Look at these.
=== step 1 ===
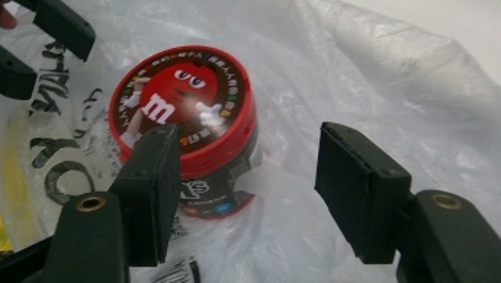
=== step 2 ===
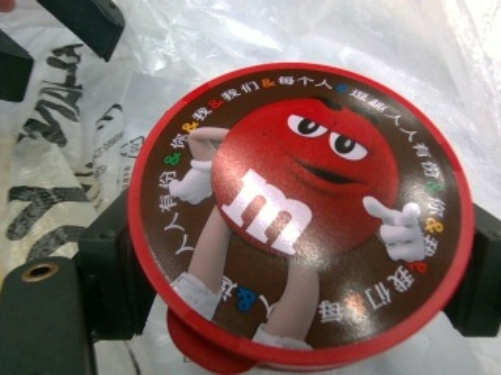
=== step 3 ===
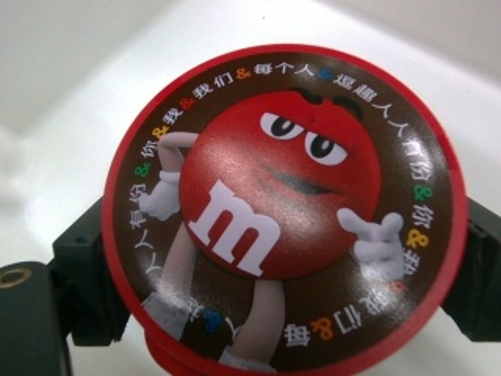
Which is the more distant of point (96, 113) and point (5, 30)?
Point (96, 113)
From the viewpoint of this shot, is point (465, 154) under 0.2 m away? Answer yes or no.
Yes
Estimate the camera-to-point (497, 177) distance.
Around 0.132 m
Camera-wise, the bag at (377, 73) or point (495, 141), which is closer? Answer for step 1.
Point (495, 141)
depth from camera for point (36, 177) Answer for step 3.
Around 0.163 m
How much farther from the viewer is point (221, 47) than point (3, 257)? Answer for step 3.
Around 0.043 m
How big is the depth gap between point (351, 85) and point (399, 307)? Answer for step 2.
Around 0.024 m
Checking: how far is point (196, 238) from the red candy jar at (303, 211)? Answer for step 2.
Around 0.021 m
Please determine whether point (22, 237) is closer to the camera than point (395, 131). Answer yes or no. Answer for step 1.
Yes
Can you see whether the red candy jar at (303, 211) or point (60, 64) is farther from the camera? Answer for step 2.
Point (60, 64)
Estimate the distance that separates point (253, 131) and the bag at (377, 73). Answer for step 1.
Around 0.121 m
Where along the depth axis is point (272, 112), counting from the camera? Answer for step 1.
Around 0.211 m
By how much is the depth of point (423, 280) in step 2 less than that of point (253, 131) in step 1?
0.083 m
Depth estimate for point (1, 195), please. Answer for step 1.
Around 0.162 m
